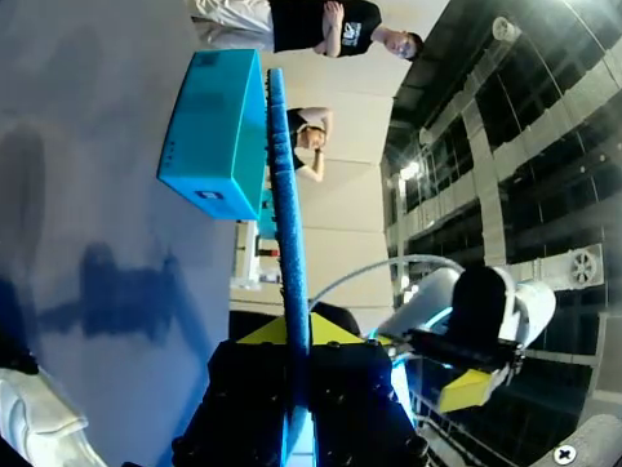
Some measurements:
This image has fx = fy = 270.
Q: camera distance: the spot at x=511, y=173 less than the insole @ x=287, y=218? (yes/no)
A: No.
Q: is the spot at x=263, y=17 more distant from the lens than the spot at x=194, y=155
(yes/no)
A: Yes.
Q: Determine the additional camera distance of the spot at x=451, y=217 over the spot at x=141, y=63. Use cm. Just the number.
A: 432.9
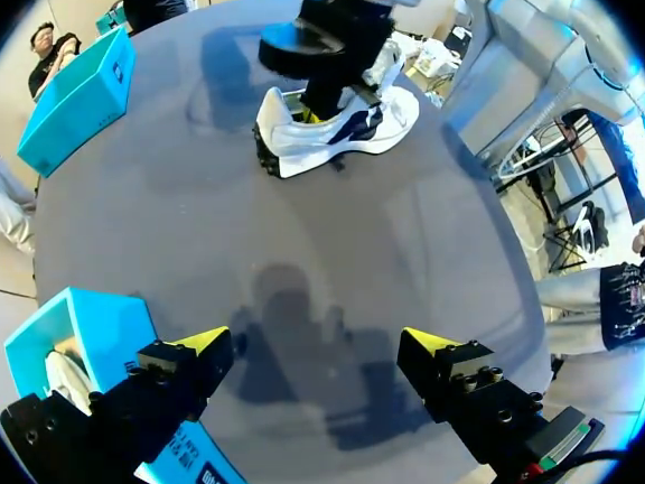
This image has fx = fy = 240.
Q: camera distance: the spot at x=405, y=199 less than the shoe @ x=335, y=124? (yes/no)
A: No.
Q: is the spot at x=141, y=363 more distant from the lens than the spot at x=360, y=257
(yes/no)
A: No.
